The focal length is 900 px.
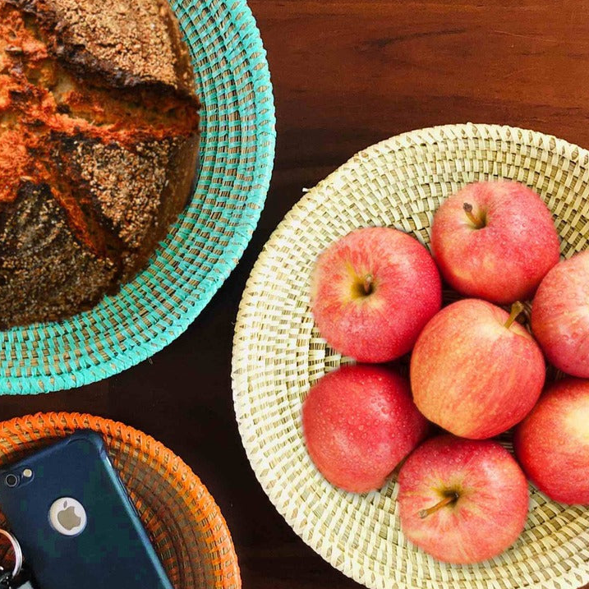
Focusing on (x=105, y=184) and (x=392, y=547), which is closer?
(x=105, y=184)

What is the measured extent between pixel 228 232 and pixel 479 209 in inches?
7.7

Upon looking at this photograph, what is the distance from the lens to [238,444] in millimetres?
840

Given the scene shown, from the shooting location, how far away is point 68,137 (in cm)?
61

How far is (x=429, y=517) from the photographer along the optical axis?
71 cm

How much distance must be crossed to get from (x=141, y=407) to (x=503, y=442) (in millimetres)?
321

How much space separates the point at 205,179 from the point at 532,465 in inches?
13.5

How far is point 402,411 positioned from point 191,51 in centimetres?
33

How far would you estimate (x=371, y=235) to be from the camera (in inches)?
28.0

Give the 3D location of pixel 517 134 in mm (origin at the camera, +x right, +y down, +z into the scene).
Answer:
(178, -129, 747)

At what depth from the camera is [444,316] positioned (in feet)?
2.26

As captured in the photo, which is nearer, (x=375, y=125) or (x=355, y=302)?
(x=355, y=302)

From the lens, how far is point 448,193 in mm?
773

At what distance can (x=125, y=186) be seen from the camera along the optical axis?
0.63 metres

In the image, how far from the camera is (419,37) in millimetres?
847

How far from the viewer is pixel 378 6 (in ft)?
2.76

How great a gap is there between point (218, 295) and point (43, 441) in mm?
206

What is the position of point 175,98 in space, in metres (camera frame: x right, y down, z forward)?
(-0.09, -0.14, 0.65)

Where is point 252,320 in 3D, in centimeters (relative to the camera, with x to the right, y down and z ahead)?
(-3, 2, 73)

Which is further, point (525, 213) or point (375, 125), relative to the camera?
point (375, 125)

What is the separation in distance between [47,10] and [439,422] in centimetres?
41
